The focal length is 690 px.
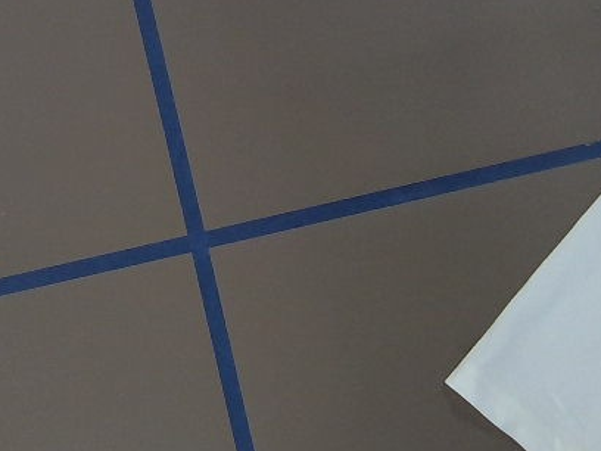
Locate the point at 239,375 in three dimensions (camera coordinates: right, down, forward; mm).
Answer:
(-35, 85, 388)

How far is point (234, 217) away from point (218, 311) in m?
0.05

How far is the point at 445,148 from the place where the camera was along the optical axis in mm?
399

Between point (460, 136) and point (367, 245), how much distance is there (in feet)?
0.27

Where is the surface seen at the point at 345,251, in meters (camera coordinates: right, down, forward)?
(0.025, 0.015, 0.394)

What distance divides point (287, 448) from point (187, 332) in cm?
8.7

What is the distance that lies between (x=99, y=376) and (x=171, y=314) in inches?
2.12

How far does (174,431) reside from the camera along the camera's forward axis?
384mm

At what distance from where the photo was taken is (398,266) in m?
0.40

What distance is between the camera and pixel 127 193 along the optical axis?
38.4 centimetres

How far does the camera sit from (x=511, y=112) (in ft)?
1.32

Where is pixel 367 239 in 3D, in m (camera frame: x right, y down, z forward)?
(0.038, 0.008, 0.395)

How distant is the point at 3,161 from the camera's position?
0.38 meters

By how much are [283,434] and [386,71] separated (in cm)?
21.5

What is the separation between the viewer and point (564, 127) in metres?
0.40

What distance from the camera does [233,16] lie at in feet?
1.28

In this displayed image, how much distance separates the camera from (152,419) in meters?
0.38

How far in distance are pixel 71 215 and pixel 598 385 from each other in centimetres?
31.6
